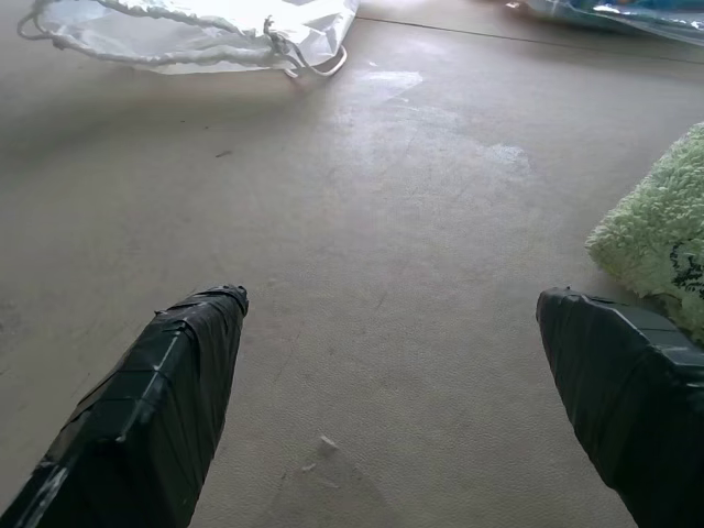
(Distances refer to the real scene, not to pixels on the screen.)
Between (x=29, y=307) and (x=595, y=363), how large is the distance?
167 millimetres

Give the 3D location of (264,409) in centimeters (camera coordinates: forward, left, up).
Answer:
(12.0, 2.3, -3.9)

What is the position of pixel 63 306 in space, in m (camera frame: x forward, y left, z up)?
(0.146, 0.095, -0.013)

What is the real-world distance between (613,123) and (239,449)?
9.02 inches

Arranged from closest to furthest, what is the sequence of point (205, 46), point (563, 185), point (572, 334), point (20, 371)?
point (572, 334) → point (20, 371) → point (563, 185) → point (205, 46)

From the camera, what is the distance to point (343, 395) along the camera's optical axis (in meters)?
0.12

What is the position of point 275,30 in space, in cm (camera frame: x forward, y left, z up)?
(24.7, 4.0, 13.6)

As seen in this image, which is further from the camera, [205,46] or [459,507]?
[205,46]

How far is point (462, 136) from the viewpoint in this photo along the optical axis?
0.695 feet

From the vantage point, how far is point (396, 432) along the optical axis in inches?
4.51

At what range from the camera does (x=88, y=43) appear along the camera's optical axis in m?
0.26

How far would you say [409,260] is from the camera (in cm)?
15.7

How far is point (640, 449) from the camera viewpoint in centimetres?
6.6

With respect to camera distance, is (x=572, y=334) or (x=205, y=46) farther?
(x=205, y=46)

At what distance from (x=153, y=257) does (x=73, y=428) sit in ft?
0.38

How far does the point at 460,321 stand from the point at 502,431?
0.04 metres

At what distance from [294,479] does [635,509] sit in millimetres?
72

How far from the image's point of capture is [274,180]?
19.0 cm

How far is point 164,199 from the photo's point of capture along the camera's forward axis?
0.18m

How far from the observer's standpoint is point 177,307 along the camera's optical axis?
0.08 metres

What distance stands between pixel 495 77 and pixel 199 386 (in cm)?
25.3

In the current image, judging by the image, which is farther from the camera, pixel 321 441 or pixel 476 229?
pixel 476 229

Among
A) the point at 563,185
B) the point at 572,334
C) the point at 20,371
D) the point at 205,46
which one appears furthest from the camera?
the point at 205,46
